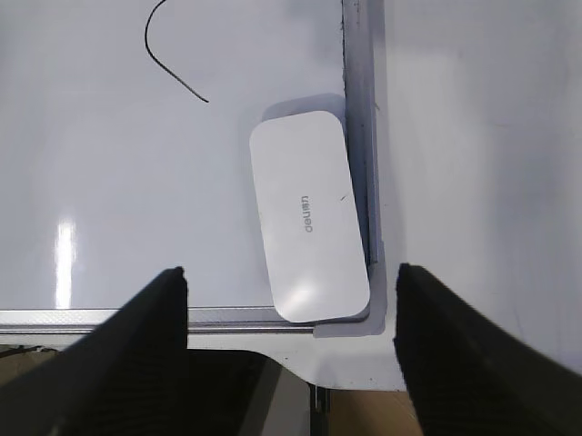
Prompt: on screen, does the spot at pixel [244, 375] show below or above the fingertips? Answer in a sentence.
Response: In the image, the spot at pixel [244, 375] is below the fingertips.

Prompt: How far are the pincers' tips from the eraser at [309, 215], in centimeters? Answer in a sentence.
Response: Measured from the fingertips, the eraser at [309, 215] is 16.3 cm away.

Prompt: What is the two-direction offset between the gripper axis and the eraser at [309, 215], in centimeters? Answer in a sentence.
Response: To center the eraser at [309, 215] on the tool axis, the gripper moves 1.6 cm right and 5.2 cm down.

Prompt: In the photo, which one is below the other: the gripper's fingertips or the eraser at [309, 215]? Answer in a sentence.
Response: In the photo, the gripper's fingertips are below the eraser at [309, 215].

